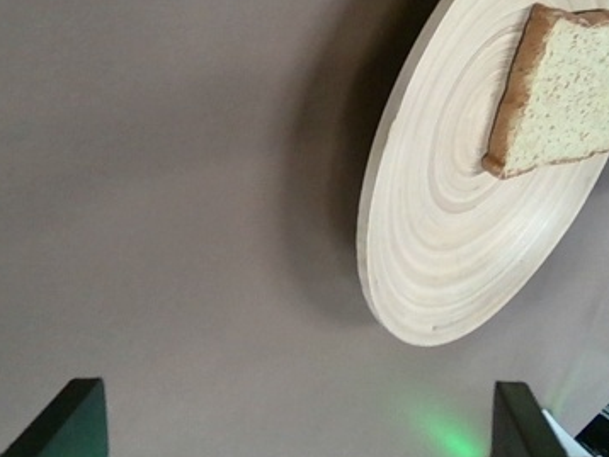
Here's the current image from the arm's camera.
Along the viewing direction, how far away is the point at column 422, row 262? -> 42.4 centimeters.
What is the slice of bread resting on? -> A round, light wooden plate
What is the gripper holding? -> Nothing
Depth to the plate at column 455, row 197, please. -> 43.1 centimeters.
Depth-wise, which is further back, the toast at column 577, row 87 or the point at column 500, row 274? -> The point at column 500, row 274.
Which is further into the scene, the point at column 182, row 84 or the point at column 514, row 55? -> The point at column 514, row 55.
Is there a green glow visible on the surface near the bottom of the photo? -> Yes, there is a green glow near the bottom.
